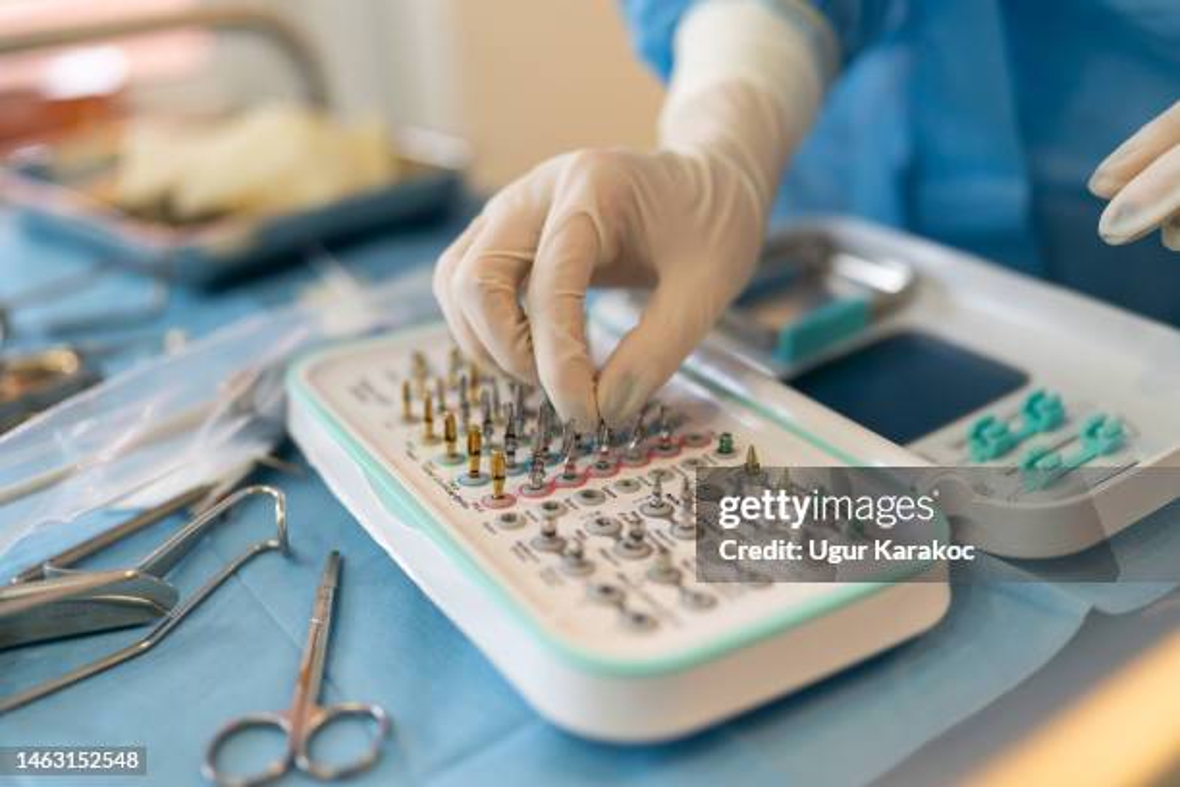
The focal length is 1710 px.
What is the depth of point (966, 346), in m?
0.601
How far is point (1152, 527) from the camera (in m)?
0.515
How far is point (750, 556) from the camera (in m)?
0.467
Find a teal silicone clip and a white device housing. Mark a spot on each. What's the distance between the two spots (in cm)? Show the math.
Teal silicone clip: pixel (1092, 448), depth ≈ 51.4 cm
White device housing: pixel (556, 602), depth ≈ 45.2 cm
Difference across the image ≈ 16.4 cm
Depth difference = 51.4 − 45.2 = 6.2 cm
Total distance = √(difference across the image² + depth difference²) = √(16.4² + 6.2²) = 17.5 cm
